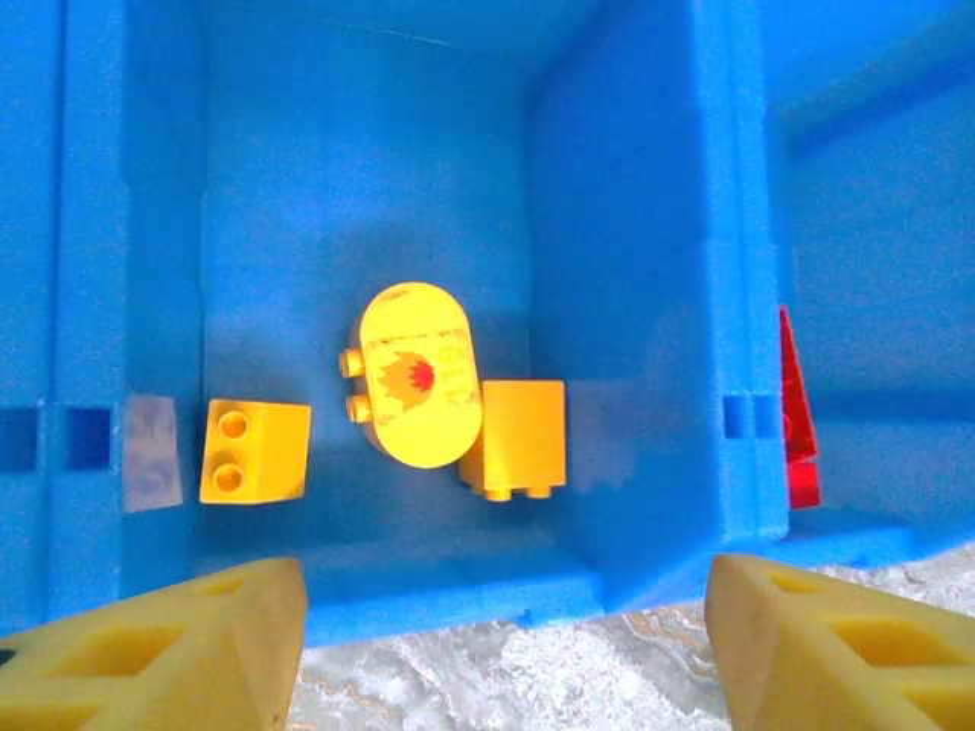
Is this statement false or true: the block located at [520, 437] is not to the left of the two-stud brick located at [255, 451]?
true
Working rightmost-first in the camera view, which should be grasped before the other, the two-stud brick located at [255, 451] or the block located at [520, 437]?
the block
